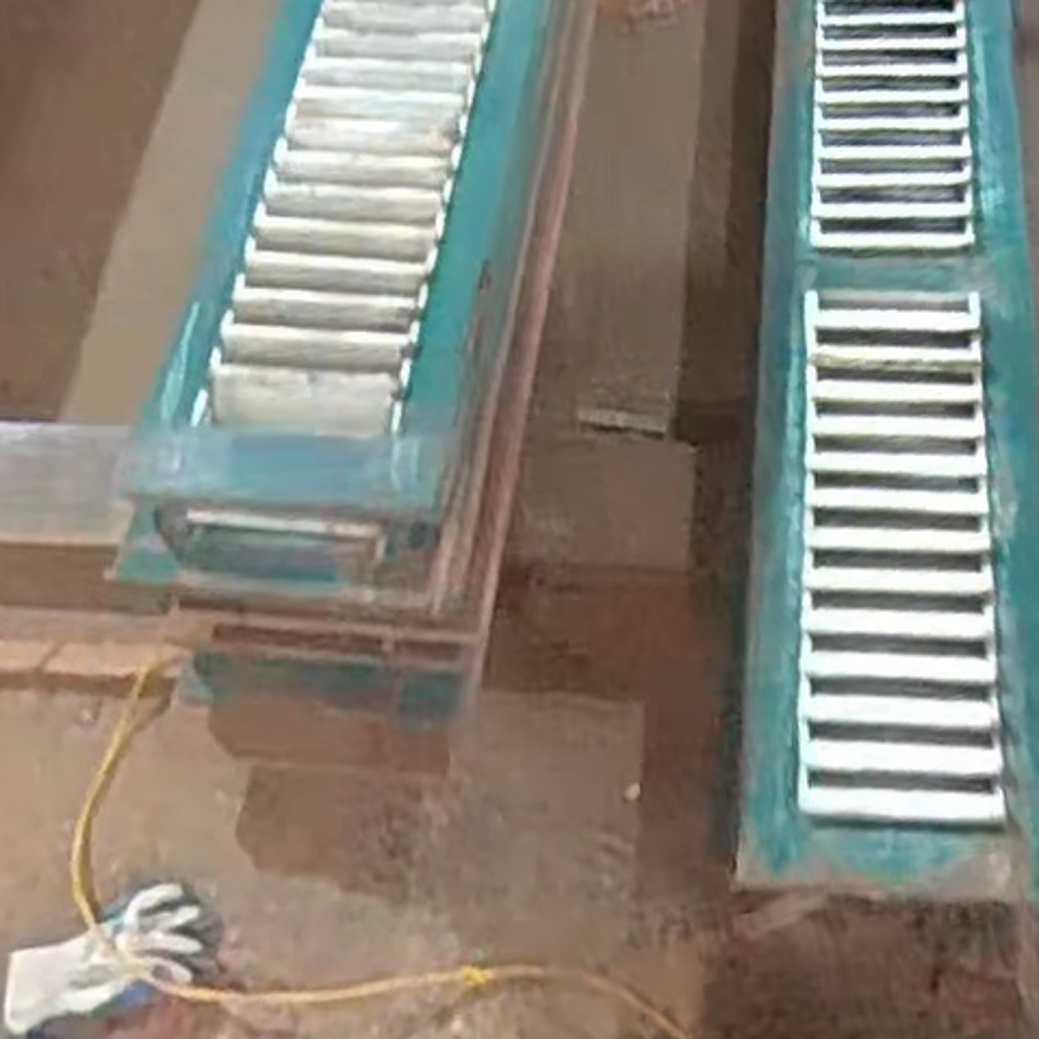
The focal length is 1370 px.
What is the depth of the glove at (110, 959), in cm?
126.9
